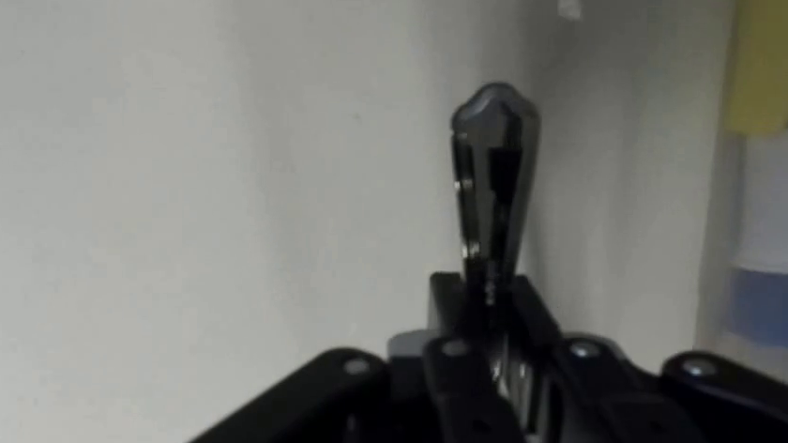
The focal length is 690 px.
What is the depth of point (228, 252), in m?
0.23
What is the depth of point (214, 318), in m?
0.23
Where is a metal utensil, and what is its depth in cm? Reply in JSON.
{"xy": [496, 142], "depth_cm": 15.6}
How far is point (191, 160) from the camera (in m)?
0.22
